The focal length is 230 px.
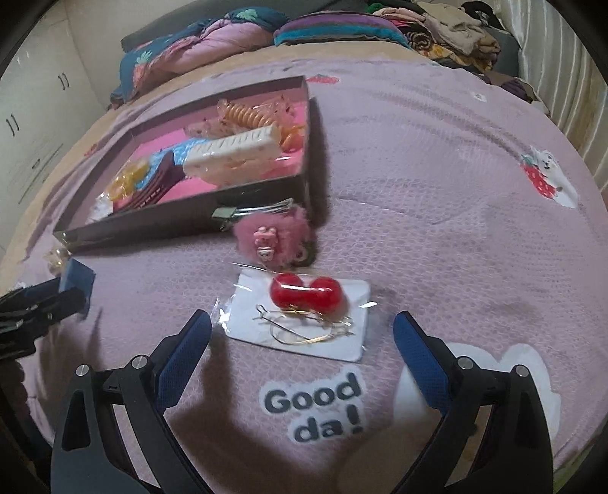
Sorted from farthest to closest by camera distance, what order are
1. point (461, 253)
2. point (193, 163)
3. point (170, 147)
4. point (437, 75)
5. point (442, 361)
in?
point (437, 75) → point (170, 147) → point (193, 163) → point (461, 253) → point (442, 361)

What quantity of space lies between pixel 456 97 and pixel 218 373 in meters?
0.424

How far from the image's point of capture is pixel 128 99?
32.63 inches

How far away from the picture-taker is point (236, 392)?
0.095 m

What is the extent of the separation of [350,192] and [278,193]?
5.5cm

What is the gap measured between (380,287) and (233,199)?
9.2 centimetres

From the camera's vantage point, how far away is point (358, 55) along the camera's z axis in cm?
47.1

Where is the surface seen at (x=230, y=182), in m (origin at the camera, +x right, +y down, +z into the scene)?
(-0.055, -0.051, 0.167)

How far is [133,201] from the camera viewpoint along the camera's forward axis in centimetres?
18.1

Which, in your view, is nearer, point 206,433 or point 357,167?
point 206,433

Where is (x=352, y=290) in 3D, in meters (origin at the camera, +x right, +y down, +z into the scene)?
(0.025, 0.020, 0.112)

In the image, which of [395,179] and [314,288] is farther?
[395,179]

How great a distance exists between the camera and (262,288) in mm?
121

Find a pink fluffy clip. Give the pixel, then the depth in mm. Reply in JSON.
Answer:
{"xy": [274, 236], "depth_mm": 110}

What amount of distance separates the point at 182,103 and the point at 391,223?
0.471 m

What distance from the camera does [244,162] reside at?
0.154 metres

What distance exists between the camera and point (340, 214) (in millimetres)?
143

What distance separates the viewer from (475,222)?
123 mm
